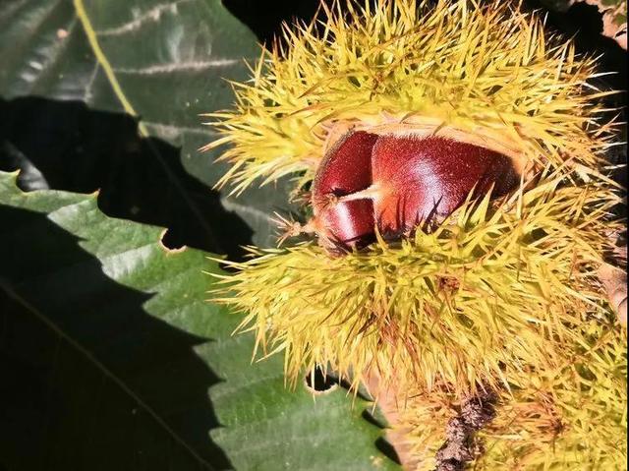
- camera-to-spiny husk at (439, 293) distance: 198 mm
